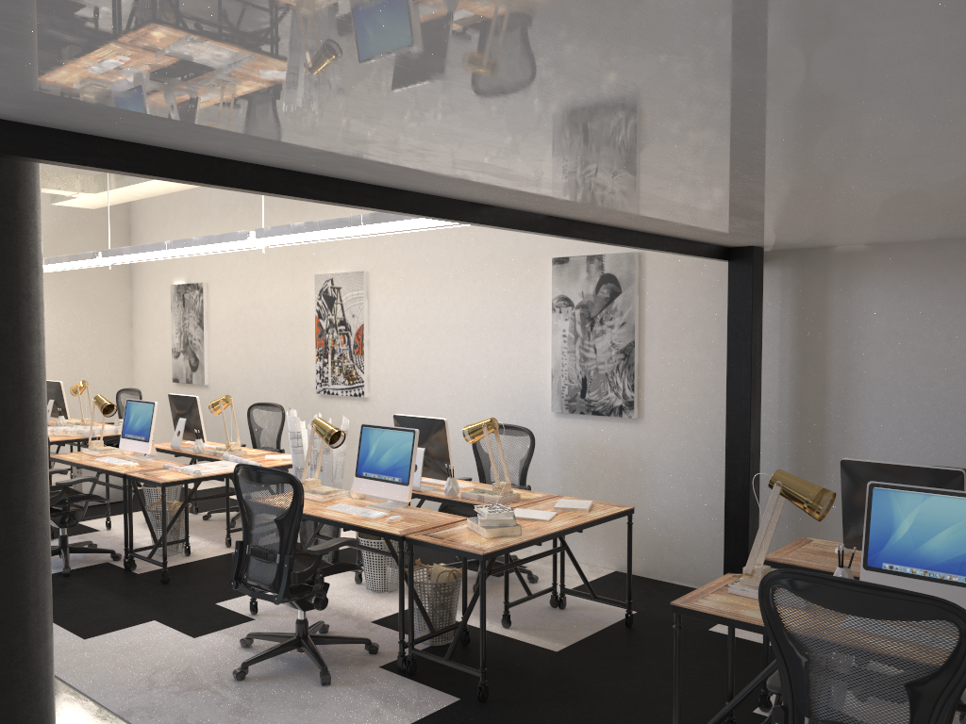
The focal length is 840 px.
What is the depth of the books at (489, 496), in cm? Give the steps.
Endpoints: (460, 493), (520, 498)
Physical size ≈ 37.5 cm
Size in the image = √((520 − 460)² + (498 − 493)²) = 60 px
Distance = focal length × physical size ÷ size in the image = 840 × 37.5 ÷ 60 = 525.0 cm
